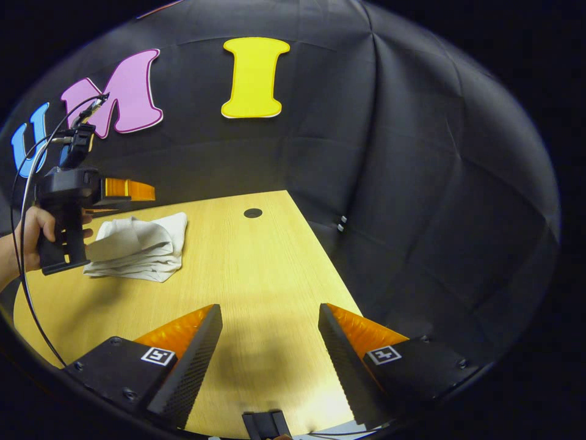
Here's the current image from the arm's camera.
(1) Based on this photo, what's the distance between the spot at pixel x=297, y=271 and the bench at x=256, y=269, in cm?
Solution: Going straight from the spot at pixel x=297, y=271 to the bench at x=256, y=269 covers 8.6 cm.
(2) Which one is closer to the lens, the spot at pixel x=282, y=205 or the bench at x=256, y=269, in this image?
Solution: Of the two, the spot at pixel x=282, y=205 and the bench at x=256, y=269, the one nearest the camera is the bench at x=256, y=269.
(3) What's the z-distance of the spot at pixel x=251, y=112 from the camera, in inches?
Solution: The spot at pixel x=251, y=112 has a depth from the camera of 17.9 in.
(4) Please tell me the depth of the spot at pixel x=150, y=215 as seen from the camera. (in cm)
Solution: In this image, the depth of the spot at pixel x=150, y=215 is roughly 52.9 cm.
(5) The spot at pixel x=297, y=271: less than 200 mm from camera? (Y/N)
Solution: N
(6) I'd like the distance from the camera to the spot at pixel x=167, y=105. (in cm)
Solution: The distance between the lens and the spot at pixel x=167, y=105 is 34.5 cm.
